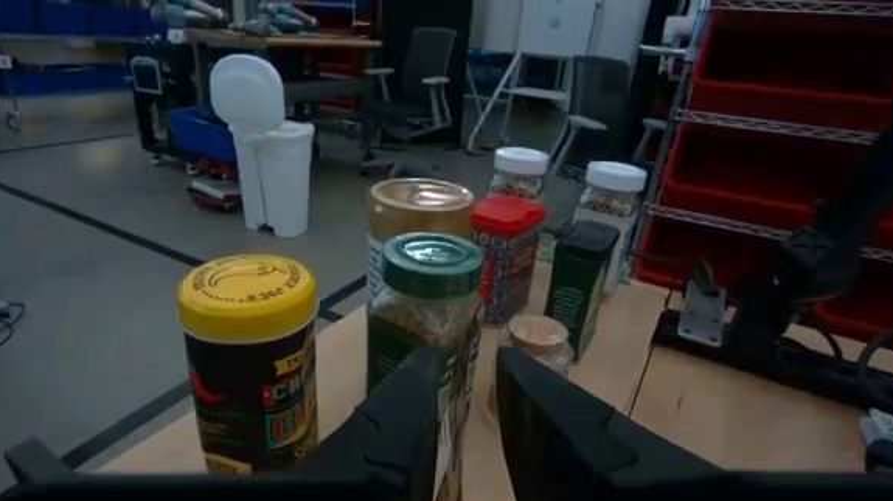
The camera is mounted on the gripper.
Is the yellow-lidded jar at column 249, row 297 located at the right of the gripper, in this picture? Return a boolean.
false
How much does the wrist need to advance for the fingertips to be even with the yellow-lidded jar at column 249, row 297 in m? Tell me briefly.
About 0.063 metres.
